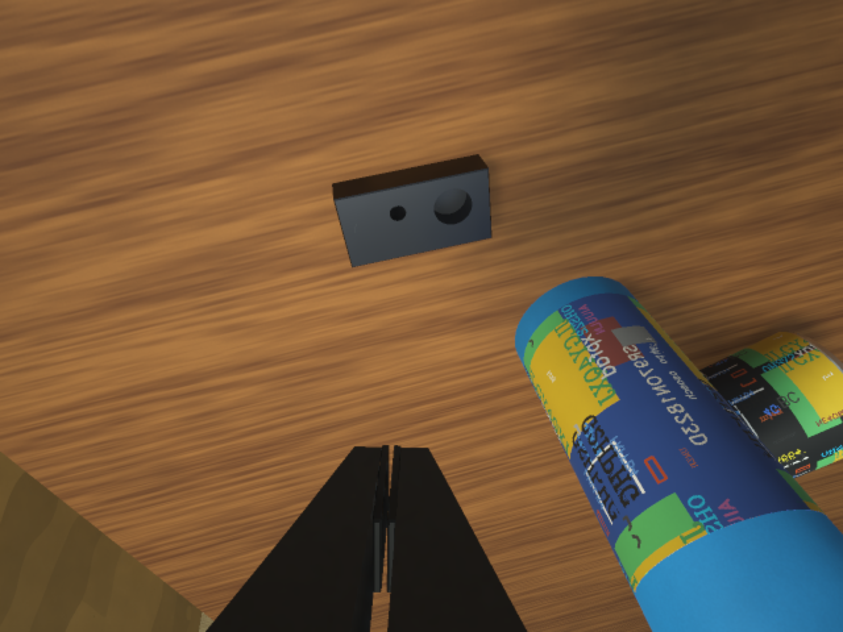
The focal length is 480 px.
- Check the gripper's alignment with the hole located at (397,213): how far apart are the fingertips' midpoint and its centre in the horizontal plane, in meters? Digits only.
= 0.019
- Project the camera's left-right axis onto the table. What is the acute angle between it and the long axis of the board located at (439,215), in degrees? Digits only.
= 8
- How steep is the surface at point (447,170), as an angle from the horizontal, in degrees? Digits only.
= 89
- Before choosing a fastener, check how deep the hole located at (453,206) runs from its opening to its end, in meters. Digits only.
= 0.009
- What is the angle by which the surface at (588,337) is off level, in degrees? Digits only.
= 90
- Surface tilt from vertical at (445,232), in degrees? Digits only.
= 90
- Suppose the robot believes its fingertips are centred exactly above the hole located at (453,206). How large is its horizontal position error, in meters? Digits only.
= 0.040
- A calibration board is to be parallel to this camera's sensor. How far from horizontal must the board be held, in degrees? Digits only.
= 40
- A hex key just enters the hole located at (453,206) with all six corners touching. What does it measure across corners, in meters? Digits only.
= 0.016
